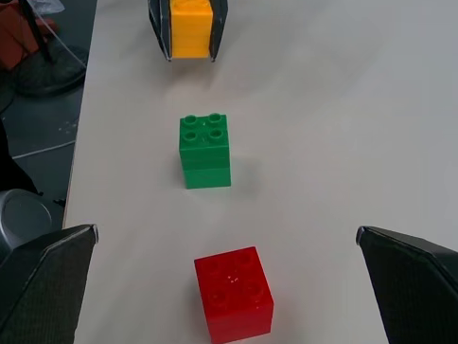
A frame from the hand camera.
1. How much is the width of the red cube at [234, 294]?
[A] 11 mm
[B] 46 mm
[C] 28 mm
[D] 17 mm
C
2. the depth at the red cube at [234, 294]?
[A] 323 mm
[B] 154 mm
B
